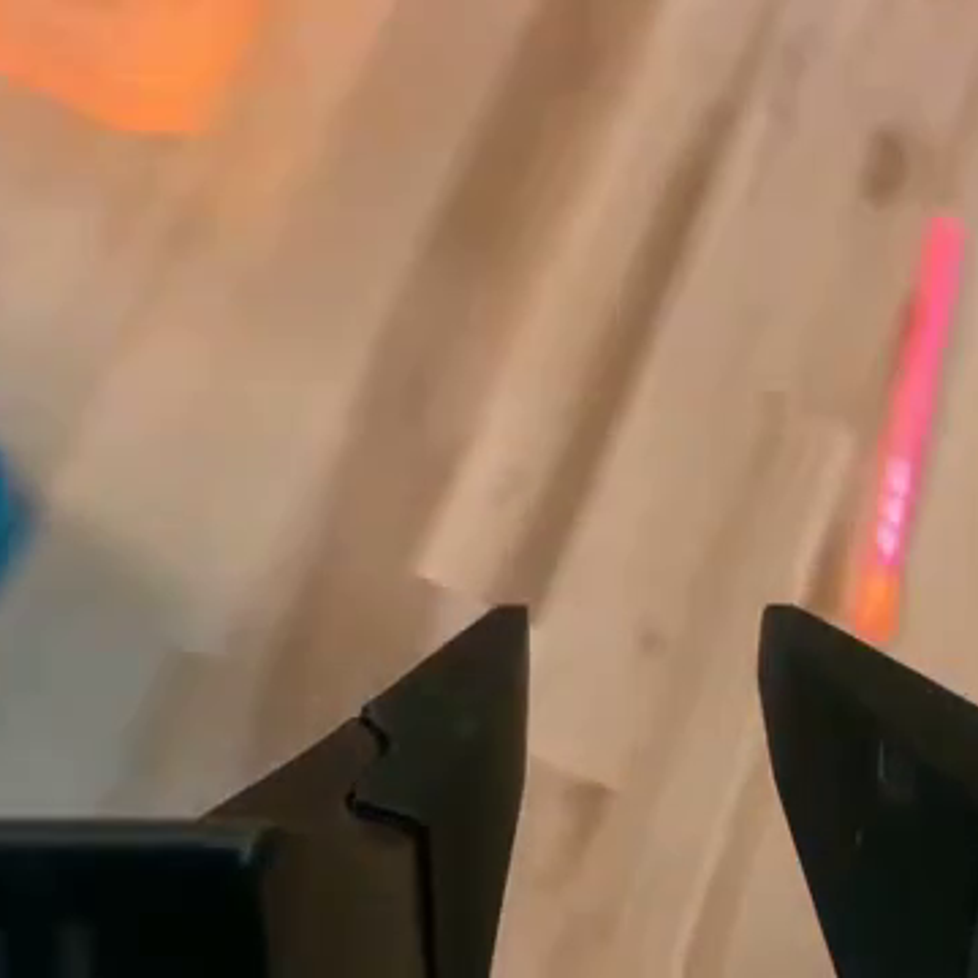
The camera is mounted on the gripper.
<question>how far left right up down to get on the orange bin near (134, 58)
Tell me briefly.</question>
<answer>5.9 inches to the left and 3.6 inches up.</answer>
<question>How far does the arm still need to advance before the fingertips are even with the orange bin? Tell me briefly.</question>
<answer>8.1 inches more.</answer>
